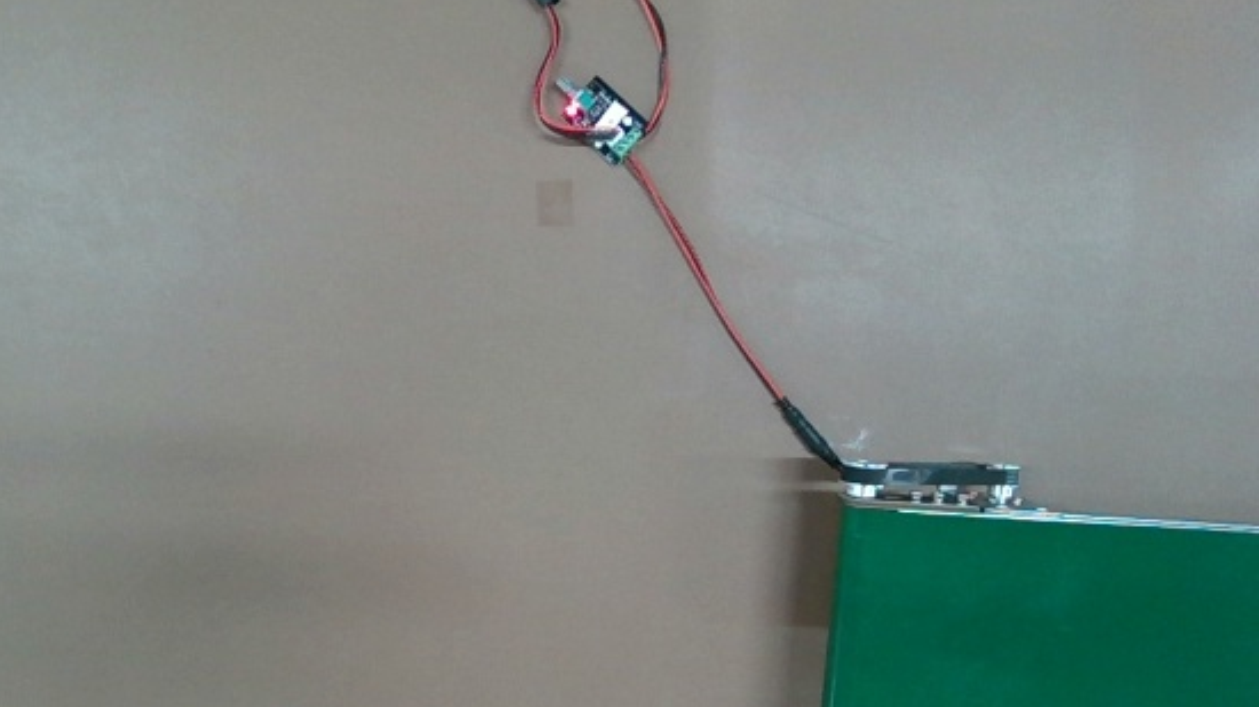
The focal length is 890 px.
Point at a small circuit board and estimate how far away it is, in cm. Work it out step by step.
Pixel: (596, 106)
Opposite edges: (574, 89), (632, 147)
Size in the image = √((632 - 574)² + (147 - 89)²) = 82 px
Real size ≈ 5.3 cm
Distance from the camera = focal length · real size / size in the image = 890 · 5.3 / 82 = 57.5 cm
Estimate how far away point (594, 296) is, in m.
0.593
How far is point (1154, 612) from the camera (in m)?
0.538
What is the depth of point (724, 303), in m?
0.593
